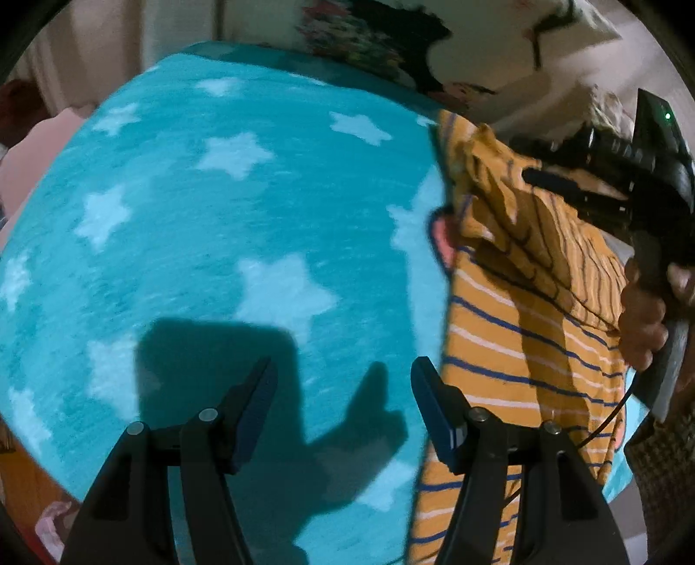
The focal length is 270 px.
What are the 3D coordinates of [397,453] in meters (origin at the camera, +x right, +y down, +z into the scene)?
(0.031, 0.095, 0.134)

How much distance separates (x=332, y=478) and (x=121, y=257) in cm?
18.1

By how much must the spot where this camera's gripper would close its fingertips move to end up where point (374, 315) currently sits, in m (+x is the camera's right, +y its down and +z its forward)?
(0.018, -0.020, 0.027)

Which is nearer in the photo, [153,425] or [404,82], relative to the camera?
[153,425]

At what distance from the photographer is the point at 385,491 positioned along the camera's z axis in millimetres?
125

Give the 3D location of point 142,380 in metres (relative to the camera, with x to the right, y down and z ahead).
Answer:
(-0.109, 0.048, 0.109)

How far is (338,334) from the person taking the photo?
0.15 metres

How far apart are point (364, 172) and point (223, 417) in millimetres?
184

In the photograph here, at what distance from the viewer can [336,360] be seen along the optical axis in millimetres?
143

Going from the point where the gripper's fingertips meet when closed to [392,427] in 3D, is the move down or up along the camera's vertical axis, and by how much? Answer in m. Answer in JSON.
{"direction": "down", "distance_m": 0.044}

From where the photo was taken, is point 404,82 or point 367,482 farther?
point 404,82

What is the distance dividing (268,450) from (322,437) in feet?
0.10

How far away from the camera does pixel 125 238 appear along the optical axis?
0.13m

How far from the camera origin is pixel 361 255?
16.7 centimetres

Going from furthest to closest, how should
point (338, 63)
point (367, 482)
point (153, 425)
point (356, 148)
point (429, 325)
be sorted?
point (338, 63) > point (356, 148) > point (429, 325) > point (367, 482) > point (153, 425)

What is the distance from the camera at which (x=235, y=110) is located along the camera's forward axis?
179 mm

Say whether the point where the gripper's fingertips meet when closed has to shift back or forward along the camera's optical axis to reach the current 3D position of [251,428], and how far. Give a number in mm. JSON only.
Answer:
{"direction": "back", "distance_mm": 55}

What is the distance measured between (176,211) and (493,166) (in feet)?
0.85

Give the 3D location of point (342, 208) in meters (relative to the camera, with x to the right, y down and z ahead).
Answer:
(-0.001, -0.055, 0.174)

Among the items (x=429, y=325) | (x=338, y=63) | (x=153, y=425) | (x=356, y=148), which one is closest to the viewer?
(x=153, y=425)

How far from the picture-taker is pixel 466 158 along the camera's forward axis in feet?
0.62

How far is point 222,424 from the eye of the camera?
0.07m

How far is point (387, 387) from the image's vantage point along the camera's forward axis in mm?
146

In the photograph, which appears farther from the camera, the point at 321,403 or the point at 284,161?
the point at 284,161

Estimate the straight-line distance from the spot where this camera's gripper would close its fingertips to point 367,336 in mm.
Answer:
27

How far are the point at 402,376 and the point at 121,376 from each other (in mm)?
165

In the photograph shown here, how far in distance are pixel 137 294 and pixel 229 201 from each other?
0.266 feet
